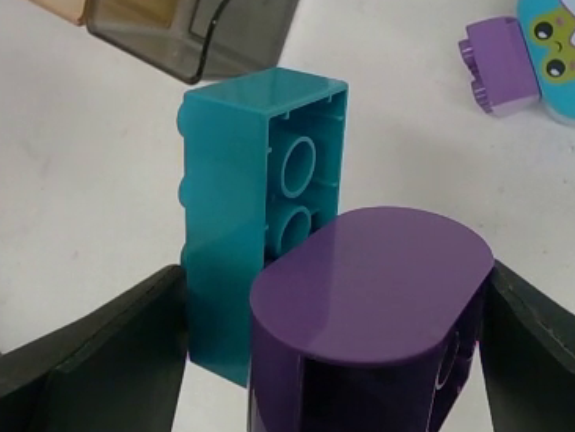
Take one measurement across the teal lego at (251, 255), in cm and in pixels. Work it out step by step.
True size ~ 7.0 cm
Edge pixels: (242, 385), (265, 70)
Size in the image = sqrt((265 - 242)**2 + (385 - 70)**2) = 316 px
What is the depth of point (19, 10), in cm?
43.1
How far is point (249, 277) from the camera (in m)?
0.127
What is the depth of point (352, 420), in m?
0.110
